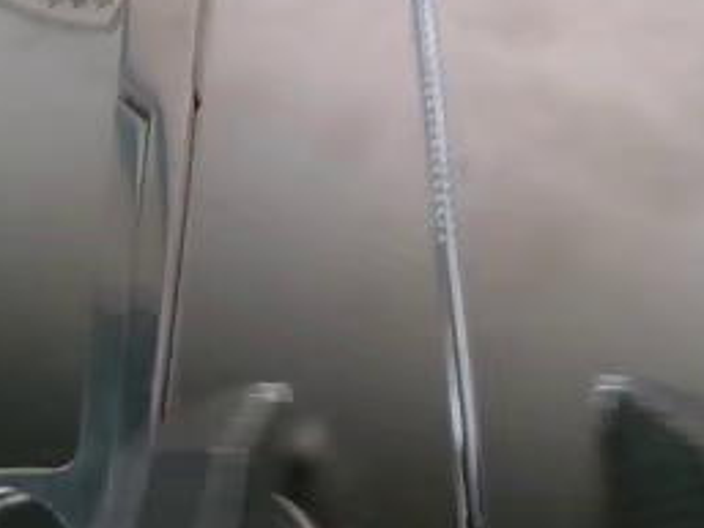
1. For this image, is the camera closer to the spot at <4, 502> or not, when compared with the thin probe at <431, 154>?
Yes.
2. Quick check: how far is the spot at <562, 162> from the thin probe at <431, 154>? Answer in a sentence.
It comes to 1.5 cm.
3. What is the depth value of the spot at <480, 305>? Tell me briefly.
About 11.4 cm from the camera.
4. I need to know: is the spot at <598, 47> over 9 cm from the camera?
Yes.
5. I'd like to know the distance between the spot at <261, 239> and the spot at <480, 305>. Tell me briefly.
approx 2.6 cm
